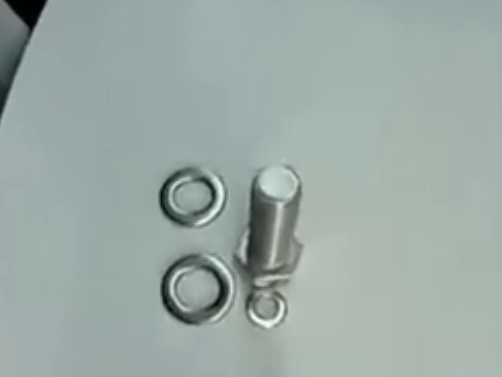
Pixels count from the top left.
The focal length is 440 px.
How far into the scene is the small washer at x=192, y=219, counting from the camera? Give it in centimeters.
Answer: The small washer at x=192, y=219 sits about 22.3 cm away.
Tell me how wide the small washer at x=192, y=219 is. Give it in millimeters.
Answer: Something like 35 mm.
